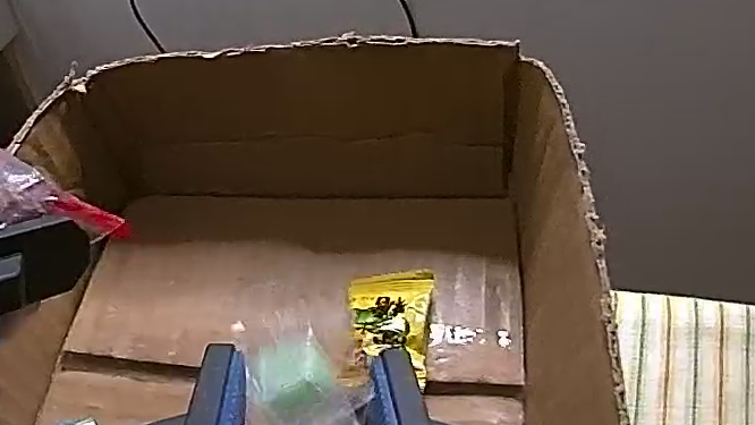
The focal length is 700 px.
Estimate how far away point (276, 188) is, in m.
0.261
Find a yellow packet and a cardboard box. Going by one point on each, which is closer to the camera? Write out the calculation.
Yellow packet: at (392, 307), depth ≈ 20.6 cm
Cardboard box: at (266, 179), depth ≈ 25.9 cm
Depths: 20.6 < 25.9
Closer: yellow packet
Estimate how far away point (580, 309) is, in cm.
15.6
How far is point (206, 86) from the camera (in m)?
0.241
